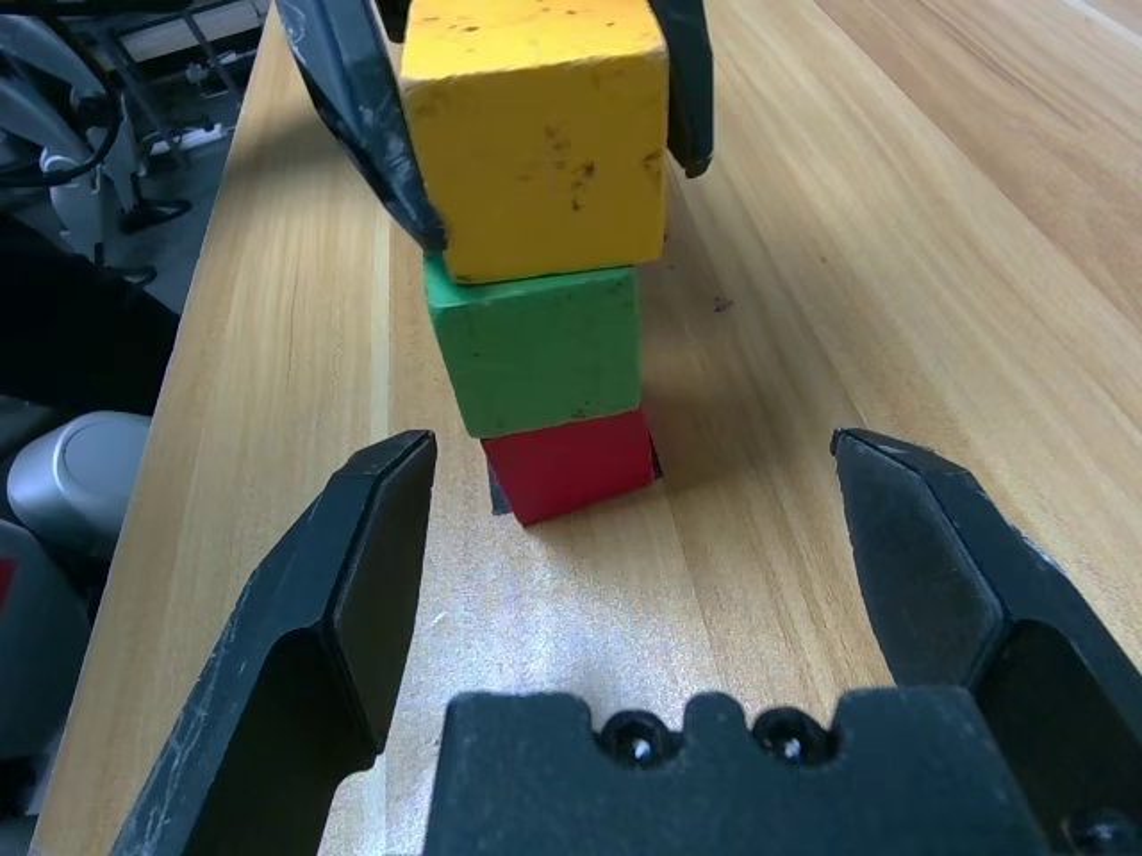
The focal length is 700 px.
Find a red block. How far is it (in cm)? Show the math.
Position in the image: (564, 468)
Endpoints: (501, 483), (649, 453)
Size in the image = sqrt((649 - 501)^2 + (483 - 453)^2) = 151 px
Actual size: about 4.0 cm
Depth = focal length * actual size / size in the image = 700 * 4.0 / 151 = 18.5 cm
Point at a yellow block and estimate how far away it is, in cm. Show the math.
Position in the image: (532, 97)
Endpoints: (413, 140), (664, 140)
Size in the image = 664 - 413 = 251 px
Actual size: about 3.9 cm
Depth = focal length * actual size / size in the image = 700 * 3.9 / 251 = 10.9 cm
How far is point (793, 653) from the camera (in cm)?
16.0
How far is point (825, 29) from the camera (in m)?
0.33
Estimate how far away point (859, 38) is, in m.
0.32
